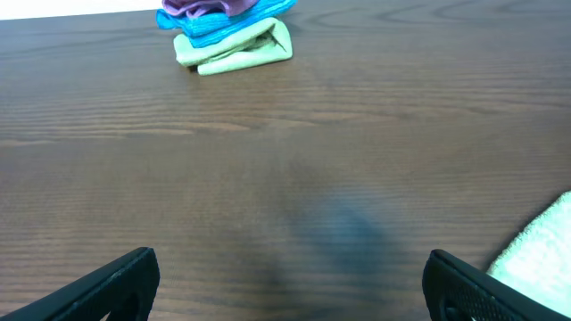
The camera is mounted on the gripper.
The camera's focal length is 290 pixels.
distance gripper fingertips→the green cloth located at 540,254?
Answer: Distance is 21.8 cm.
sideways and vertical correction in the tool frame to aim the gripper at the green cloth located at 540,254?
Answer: You'd move 18.3 cm to the right and 8.0 cm down.
